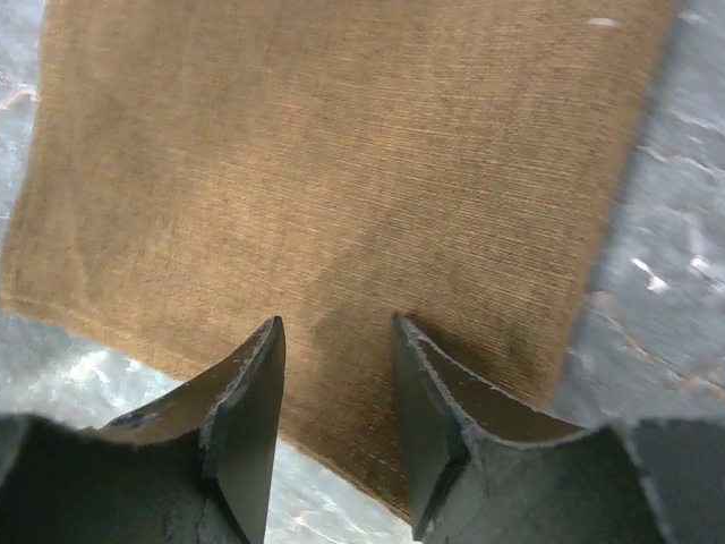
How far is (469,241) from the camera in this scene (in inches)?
5.59

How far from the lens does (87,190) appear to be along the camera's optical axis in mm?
206

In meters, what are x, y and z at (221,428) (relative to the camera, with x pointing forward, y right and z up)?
(0.071, -0.021, -0.023)

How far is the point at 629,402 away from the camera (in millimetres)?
130

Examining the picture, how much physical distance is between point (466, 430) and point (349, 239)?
0.096 metres

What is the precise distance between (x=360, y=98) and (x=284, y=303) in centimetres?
7.2

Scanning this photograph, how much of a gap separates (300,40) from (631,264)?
123mm

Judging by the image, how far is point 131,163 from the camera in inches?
7.70

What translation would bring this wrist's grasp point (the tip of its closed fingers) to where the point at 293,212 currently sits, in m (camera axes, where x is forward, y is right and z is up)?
(0.016, -0.016, 0.037)

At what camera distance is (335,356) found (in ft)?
0.527

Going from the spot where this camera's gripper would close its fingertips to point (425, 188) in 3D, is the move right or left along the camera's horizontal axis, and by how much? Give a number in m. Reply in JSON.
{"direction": "right", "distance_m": 0.026}

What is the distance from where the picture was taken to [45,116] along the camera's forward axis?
220 mm

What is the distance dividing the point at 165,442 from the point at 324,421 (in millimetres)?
117

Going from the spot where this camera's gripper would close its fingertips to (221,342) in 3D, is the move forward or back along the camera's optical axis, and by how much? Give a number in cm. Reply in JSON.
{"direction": "forward", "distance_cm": 2.9}

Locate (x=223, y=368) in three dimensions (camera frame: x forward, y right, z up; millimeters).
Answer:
(102, -29, -20)

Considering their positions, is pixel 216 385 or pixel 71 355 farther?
pixel 71 355

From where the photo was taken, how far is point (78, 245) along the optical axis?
8.18 inches

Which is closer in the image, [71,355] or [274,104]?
[274,104]

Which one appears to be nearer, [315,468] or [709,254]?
[709,254]

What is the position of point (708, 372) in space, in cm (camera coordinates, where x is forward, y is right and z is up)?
(12.3, 8.5, -2.5)

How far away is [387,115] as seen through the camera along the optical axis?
0.151 metres

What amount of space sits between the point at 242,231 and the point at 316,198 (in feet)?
0.104

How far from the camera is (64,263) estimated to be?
0.692ft

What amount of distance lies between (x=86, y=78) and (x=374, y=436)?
191 mm

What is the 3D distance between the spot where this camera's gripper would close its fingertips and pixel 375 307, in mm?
14

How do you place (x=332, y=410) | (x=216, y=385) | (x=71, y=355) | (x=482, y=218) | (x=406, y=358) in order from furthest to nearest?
(x=71, y=355) → (x=332, y=410) → (x=482, y=218) → (x=406, y=358) → (x=216, y=385)

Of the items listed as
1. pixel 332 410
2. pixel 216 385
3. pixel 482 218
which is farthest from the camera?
pixel 332 410
